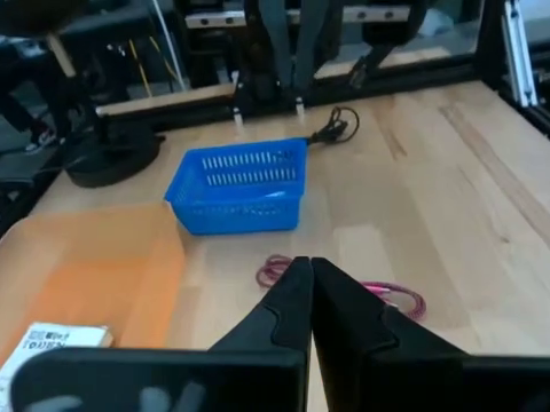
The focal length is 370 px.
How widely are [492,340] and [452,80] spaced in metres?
0.480

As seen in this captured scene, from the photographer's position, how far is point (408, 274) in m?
0.346

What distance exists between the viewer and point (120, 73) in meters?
2.319

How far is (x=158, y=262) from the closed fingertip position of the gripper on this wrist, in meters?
0.251

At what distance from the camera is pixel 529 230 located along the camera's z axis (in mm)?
364

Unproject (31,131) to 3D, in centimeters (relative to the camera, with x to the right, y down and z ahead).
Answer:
(-177.1, -54.6, 262.9)

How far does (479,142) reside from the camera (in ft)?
1.606

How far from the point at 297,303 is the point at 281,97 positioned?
60.1 centimetres

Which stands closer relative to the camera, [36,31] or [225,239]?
[225,239]

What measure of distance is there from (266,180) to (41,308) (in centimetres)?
29.3

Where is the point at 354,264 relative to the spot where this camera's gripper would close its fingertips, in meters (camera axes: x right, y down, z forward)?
(0.070, 0.037, 0.255)

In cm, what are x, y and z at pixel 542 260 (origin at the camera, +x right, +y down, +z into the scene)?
(23.9, 4.9, 33.5)

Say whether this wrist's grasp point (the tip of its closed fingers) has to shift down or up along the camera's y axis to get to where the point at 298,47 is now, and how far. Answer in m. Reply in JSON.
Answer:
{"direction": "up", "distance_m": 0.129}

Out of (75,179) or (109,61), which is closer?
(75,179)

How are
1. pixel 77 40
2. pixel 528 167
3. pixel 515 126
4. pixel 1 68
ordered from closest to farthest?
pixel 528 167, pixel 515 126, pixel 77 40, pixel 1 68

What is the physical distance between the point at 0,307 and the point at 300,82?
360 mm

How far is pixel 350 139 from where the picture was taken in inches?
21.48

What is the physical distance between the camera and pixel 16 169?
2.591 meters

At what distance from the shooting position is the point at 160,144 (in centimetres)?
63.3

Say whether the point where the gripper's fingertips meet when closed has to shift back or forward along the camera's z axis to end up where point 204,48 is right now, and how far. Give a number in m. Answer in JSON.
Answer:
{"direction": "forward", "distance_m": 0.191}

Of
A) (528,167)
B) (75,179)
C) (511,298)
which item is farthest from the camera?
(75,179)

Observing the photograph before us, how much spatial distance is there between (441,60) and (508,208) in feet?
1.256

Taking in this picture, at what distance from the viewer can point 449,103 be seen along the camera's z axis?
22.84 inches

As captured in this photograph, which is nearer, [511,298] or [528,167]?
[511,298]

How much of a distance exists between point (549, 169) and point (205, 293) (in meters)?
0.407

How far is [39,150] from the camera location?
9.076 ft

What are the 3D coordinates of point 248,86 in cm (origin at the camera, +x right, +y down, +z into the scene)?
(-4.8, -21.3, 65.9)
